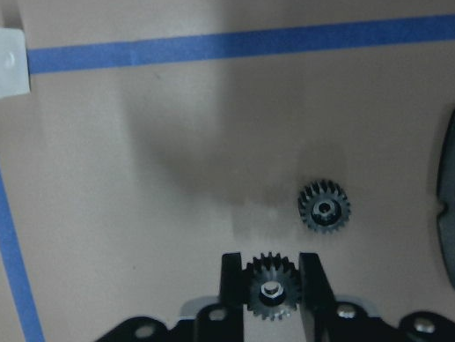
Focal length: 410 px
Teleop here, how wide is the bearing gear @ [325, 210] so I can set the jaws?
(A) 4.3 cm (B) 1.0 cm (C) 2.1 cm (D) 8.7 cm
(C)
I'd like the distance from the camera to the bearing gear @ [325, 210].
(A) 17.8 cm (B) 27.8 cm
(A)
